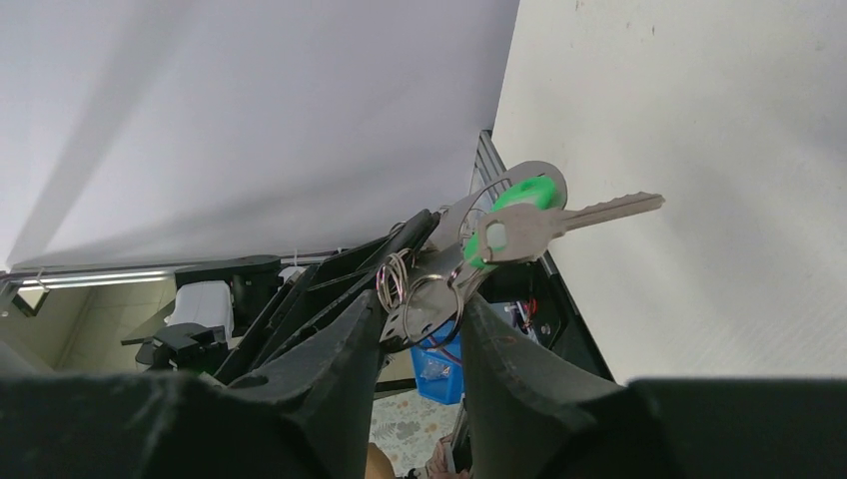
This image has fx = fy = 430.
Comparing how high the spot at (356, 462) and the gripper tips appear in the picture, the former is lower.
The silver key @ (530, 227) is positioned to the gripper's right.
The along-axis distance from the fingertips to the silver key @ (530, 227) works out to 2.0 cm.
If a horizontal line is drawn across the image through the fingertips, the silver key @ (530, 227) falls above it.
